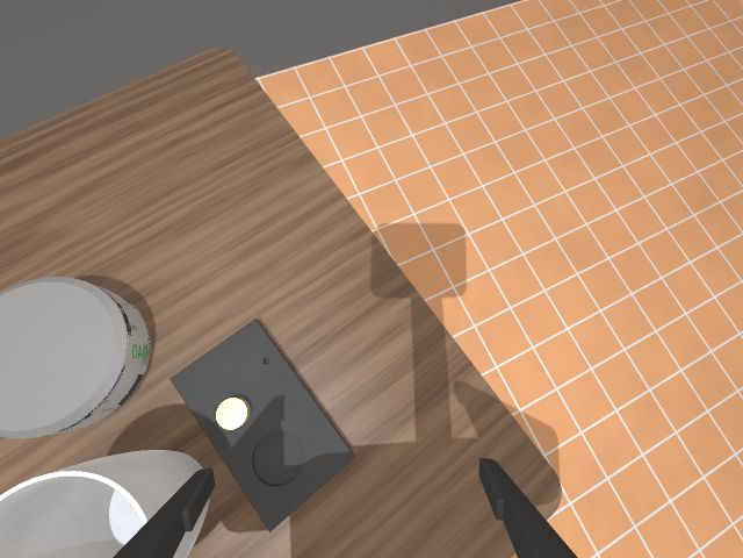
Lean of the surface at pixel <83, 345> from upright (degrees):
90
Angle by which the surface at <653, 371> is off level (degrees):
0
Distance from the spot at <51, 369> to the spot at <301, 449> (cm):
14.0
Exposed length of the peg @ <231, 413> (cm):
0.8
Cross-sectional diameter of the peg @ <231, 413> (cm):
1.7
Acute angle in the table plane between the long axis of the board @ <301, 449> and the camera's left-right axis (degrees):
52
